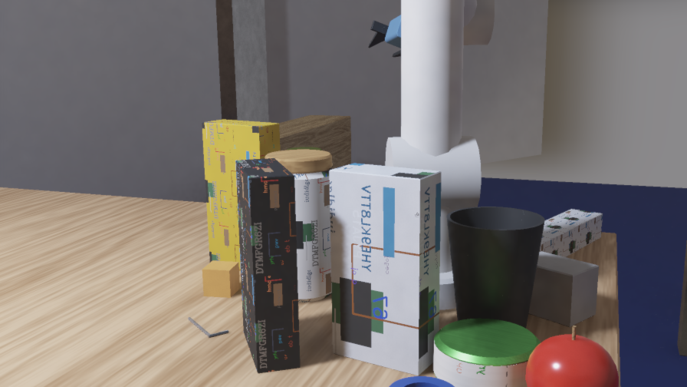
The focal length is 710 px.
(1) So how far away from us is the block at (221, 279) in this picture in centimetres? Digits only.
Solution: 76.0
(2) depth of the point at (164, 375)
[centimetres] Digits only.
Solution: 58.8
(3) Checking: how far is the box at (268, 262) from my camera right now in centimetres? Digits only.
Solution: 57.0
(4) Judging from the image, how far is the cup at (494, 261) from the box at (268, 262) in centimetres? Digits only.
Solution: 19.4
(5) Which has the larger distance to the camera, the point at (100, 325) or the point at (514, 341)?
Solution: point at (100, 325)
